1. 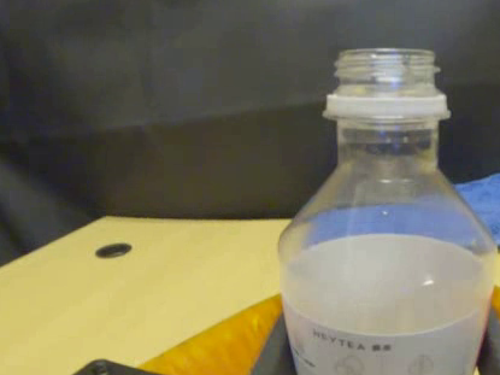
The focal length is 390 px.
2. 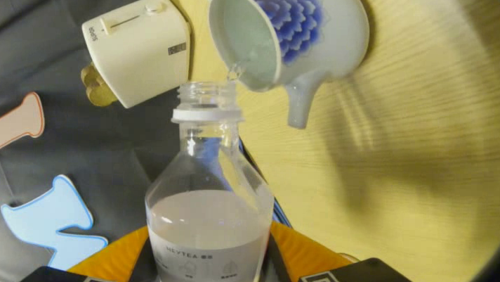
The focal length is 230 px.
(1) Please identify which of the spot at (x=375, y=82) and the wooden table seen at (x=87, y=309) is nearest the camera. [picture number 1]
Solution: spot at (x=375, y=82)
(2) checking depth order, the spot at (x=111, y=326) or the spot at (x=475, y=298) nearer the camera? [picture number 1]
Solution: spot at (x=475, y=298)
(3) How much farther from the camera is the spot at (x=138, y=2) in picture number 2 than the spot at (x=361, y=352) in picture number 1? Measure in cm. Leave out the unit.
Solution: 16.6
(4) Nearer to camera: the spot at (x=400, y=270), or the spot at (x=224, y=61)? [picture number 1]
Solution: spot at (x=400, y=270)
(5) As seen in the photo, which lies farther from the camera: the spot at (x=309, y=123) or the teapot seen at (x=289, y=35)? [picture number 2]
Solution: spot at (x=309, y=123)
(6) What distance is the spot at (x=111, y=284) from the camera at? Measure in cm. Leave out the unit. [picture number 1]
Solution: 45.3
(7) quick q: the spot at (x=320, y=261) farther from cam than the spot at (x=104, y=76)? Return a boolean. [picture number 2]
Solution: False
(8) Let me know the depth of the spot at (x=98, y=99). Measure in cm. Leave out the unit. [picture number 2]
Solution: 35.6
